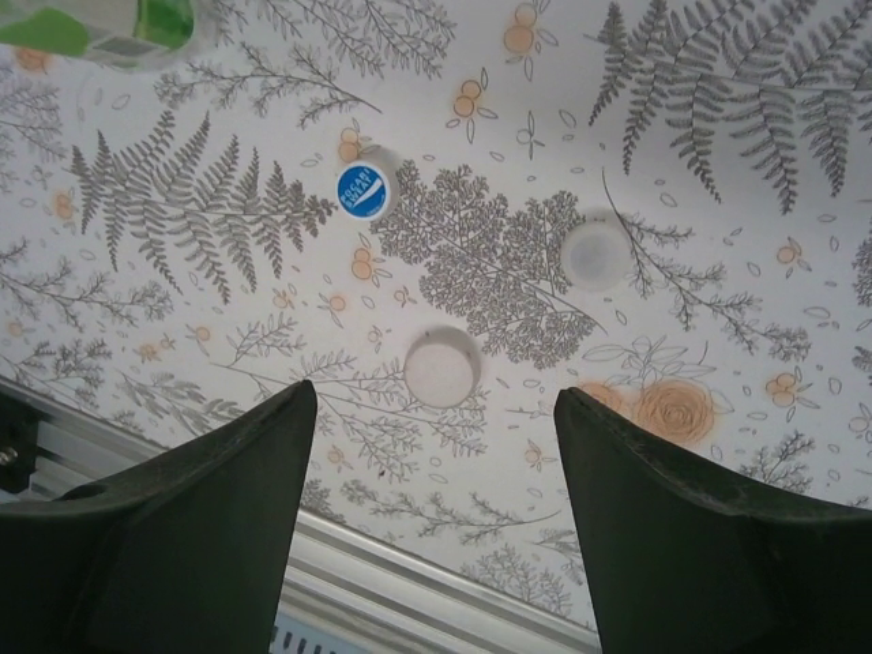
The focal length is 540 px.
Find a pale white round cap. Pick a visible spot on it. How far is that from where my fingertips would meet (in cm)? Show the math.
Where the fingertips would meet: at (432, 394), depth ≈ 14.9 cm
Pale white round cap: at (442, 368), depth ≈ 27.6 cm
Forward = object depth - fingertip depth = 27.6 - 14.9 = 12.7 cm
Right of the fingertips ≈ 0.4 cm
Down from the fingertips ≈ 0.3 cm
Straight-line distance = √(forward² + right² + down²) = √(12.7² + 0.4² + 0.3²) = 12.7 cm
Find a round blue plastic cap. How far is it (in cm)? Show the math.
Location: (363, 191)
Edge pixels: (363, 162), (363, 218)
Size in the image = 218 - 162 = 56 px
Real size ≈ 2.6 cm
Depth = focal length · real size / size in the image = 540 · 2.6 / 56 = 25.1 cm
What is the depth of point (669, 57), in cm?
22.9
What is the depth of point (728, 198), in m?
0.241
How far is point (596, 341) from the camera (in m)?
0.272
